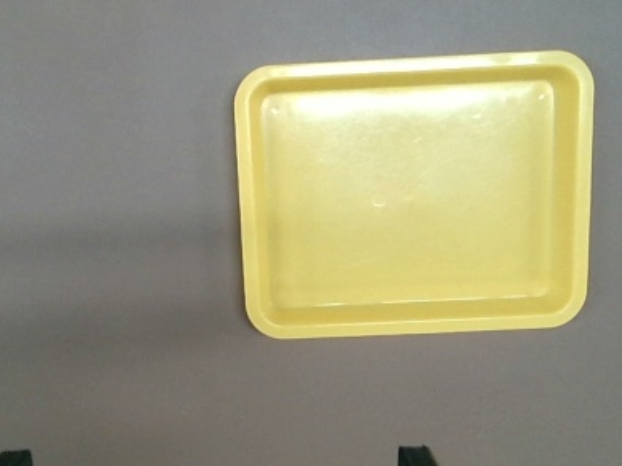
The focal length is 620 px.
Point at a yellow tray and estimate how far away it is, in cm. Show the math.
Pixel: (415, 190)
Endpoints: (241, 205), (588, 186)
Size in pixels = sqrt((588 - 241)^2 + (205 - 186)^2) = 348 px
True size ≈ 33.0 cm
Distance from the camera = focal length * true size / size in pixels = 620 * 33.0 / 348 = 58.8 cm
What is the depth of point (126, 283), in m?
0.633
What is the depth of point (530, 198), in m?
0.606
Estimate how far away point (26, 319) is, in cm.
64.3
